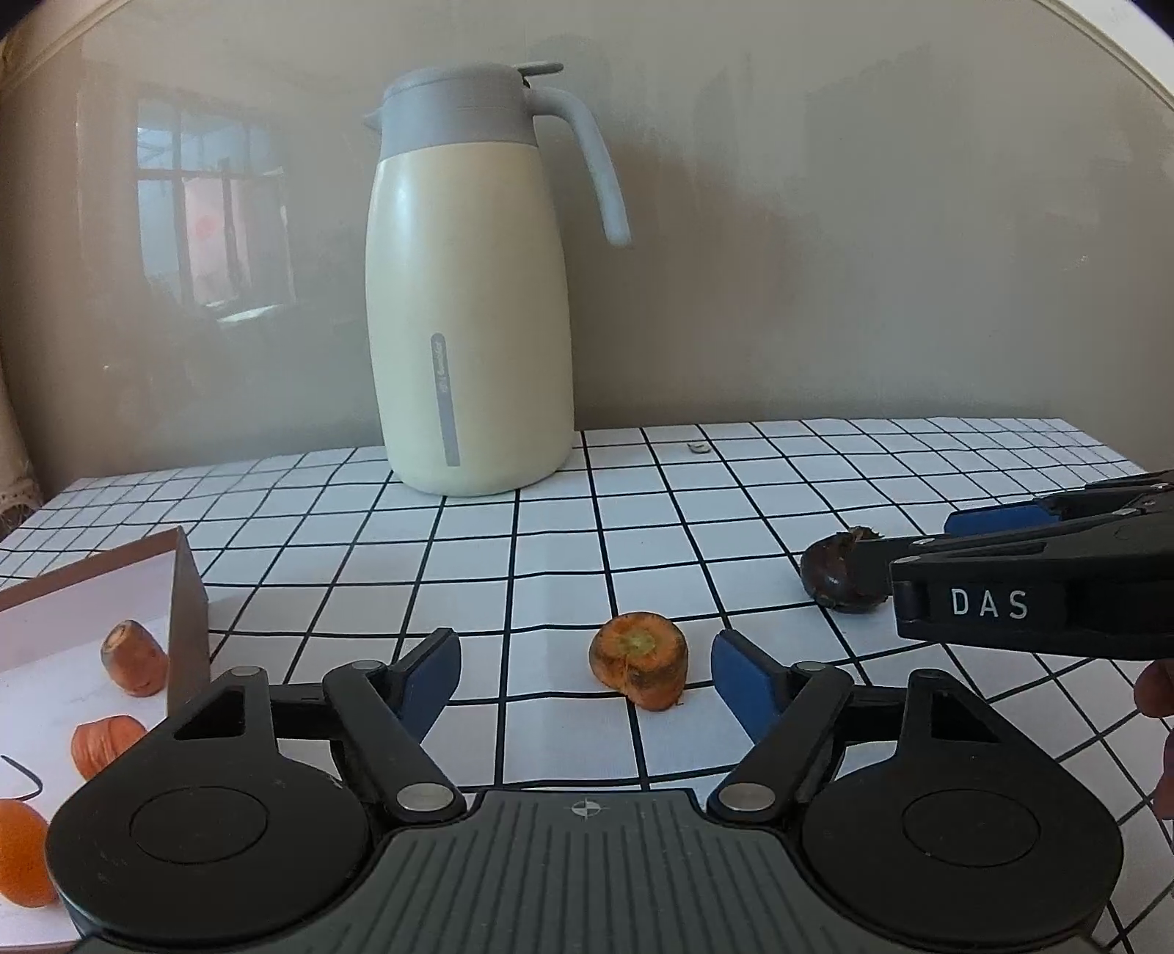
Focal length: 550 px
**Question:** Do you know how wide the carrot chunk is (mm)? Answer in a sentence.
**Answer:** The carrot chunk is roughly 38 mm across.

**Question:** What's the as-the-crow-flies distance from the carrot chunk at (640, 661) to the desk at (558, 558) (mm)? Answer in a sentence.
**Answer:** In the real scene, the carrot chunk and the desk are separated by 105 mm, point to point.

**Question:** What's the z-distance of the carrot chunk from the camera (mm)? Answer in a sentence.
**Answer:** In this image, the depth of the carrot chunk is roughly 184 mm.

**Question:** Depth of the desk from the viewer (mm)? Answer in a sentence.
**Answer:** From the viewpoint of this photo, the desk is 281 mm away.

